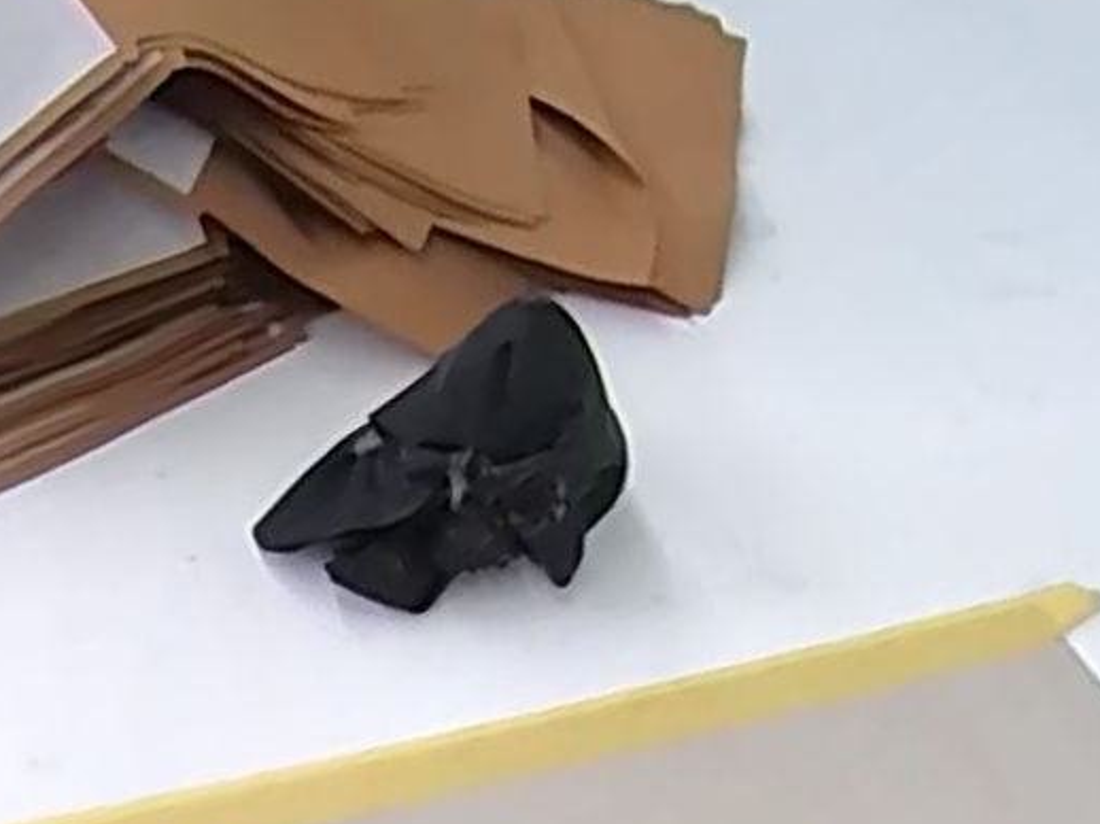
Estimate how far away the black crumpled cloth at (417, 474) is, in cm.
38.2
